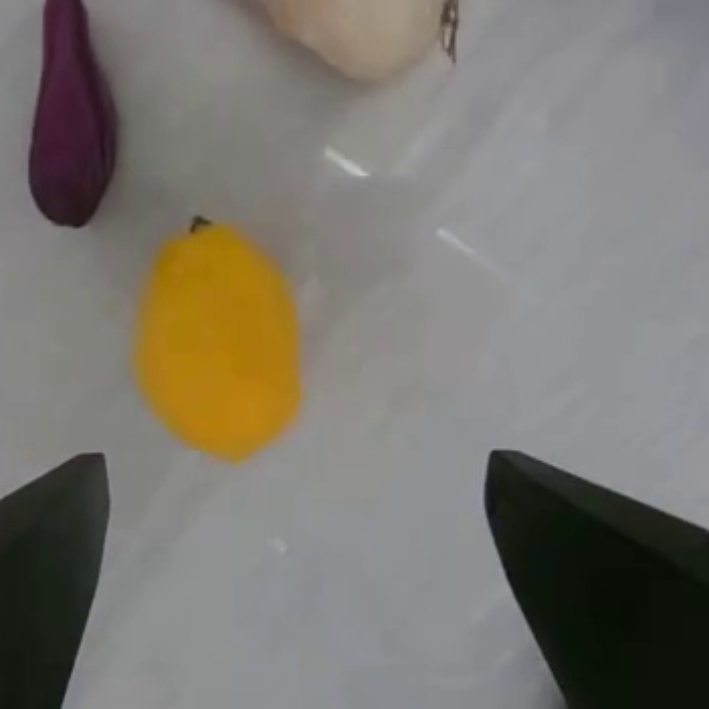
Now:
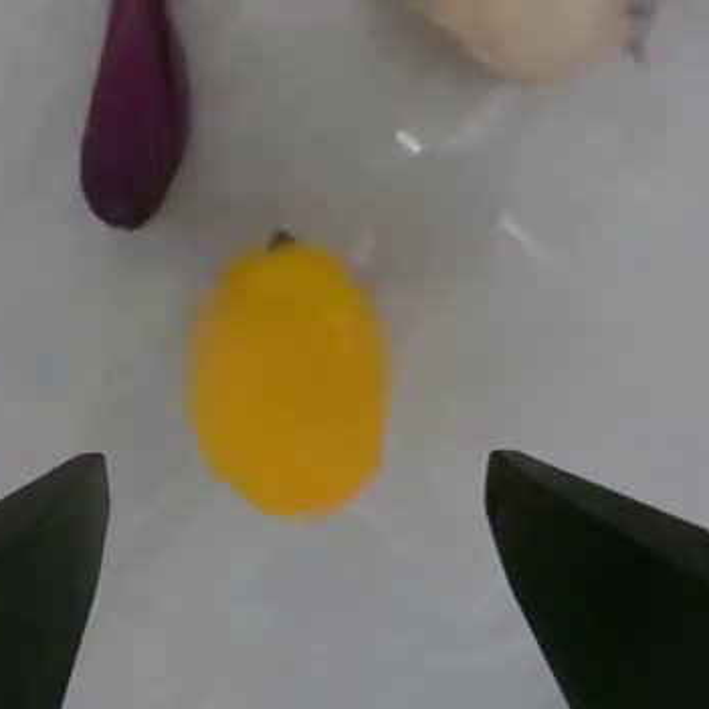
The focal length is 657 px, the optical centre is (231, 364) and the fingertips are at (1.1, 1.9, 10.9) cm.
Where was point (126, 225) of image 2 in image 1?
[71, 223]
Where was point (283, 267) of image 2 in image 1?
[203, 245]
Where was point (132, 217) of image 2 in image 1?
[75, 213]
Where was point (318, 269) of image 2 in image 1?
[231, 243]
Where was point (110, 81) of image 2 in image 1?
[47, 105]
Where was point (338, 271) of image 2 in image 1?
[248, 245]
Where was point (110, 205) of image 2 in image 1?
[55, 203]
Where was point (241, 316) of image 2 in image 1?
[171, 288]
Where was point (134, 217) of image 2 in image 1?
[77, 213]
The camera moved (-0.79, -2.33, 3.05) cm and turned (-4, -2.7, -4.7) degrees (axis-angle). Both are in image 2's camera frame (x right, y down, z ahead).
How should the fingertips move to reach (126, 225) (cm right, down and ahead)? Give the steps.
Match in image 1: (71, 223)
Lens distortion: small
Corrected for the turn = (71, 223) rotated by (4, 2.7, 4.7) degrees = (115, 164)
Shift in y = 164 - 225 = -61 px
Pixels from centre = 164 - 364 = -200 px
Depth = (focal length · move down - pixels from centre · move ahead) / shift = (657 · (-2.33) - (-200) · 3.05) / (-61) = (-1530.81 - (-610)) / (-61) = -920.81 / (-61) = 15.1 cm
Right of the camera = (x - centre x) · depth / focal length = (126 - 231) · 15.1 / 657 = -2.4 cm
Down from the camera = (y - centre y) · depth / focal length = (225 - 364) · 15.1 / 657 = -3.2 cm
From the fingertips = (right, down, depth) - fingertips = (-2.4, -3.2, 15.1) - (1.1, 1.9, 10.9) = (-3.5, -5.1, 4.2) cm
Between the fingers? no
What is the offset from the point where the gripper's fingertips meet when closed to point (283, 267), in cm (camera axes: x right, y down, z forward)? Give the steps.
Match in image 1: (203, 245)
Lens distortion: small
Corrected for the turn = (203, 245) rotated by (4, 2.7, 4.7) degrees = (246, 196)
Shift in y = 196 - 267 = -71 px
Pixels from centre = 196 - 364 = -168 px
Depth = (focal length · move down - pixels from centre · move ahead) / shift = (657 · (-2.33) - (-168) · 3.05) / (-71) = (-1530.81 - (-512.4)) / (-71) = -1018.41 / (-71) = 14.3 cm
Right of the camera = (x - centre x) · depth / focal length = (283 - 231) · 14.3 / 657 = 1.1 cm
Down from the camera = (y - centre y) · depth / focal length = (267 - 364) · 14.3 / 657 = -2.1 cm
From the fingertips = (right, down, depth) - fingertips = (1.1, -2.1, 14.3) - (1.1, 1.9, 10.9) = (0.0, -4.0, 3.4) cm
Between the fingers? no
